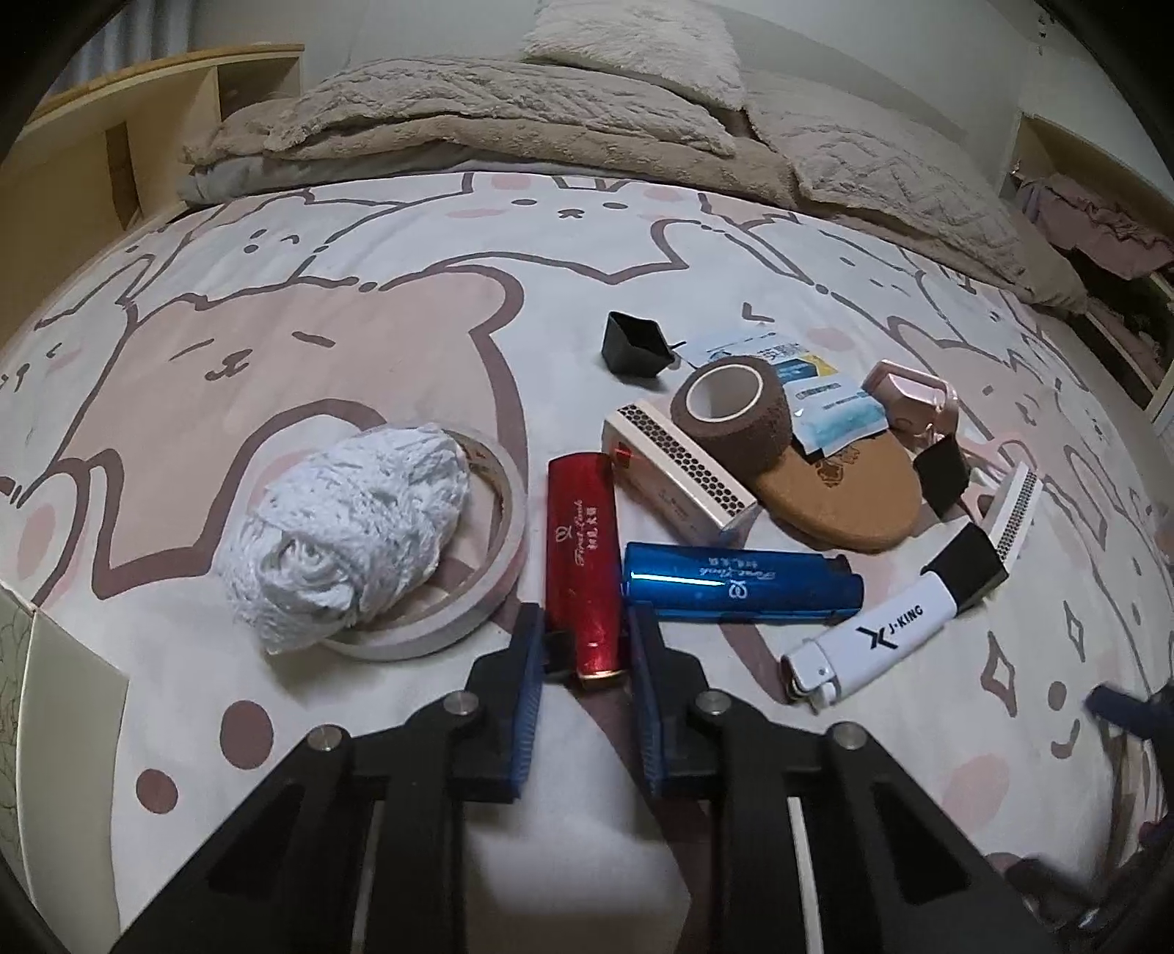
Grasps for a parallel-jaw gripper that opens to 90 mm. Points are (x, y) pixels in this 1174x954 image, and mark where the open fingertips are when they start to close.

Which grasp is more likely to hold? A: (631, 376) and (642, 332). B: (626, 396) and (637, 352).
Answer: A

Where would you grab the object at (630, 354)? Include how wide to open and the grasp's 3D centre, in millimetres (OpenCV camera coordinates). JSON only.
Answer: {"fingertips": [[580, 346], [692, 360]], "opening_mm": 51, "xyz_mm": [25, -68, 195]}

